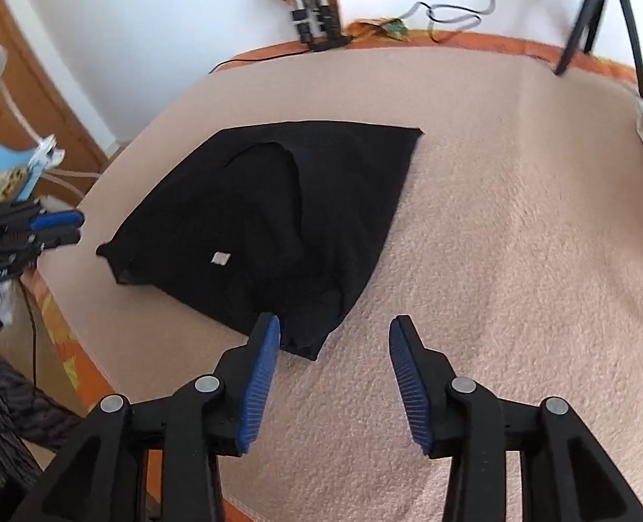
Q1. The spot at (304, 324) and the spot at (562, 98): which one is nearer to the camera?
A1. The spot at (304, 324)

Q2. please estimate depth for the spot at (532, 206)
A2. 18.8 centimeters

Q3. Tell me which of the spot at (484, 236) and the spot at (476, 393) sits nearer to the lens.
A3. The spot at (476, 393)

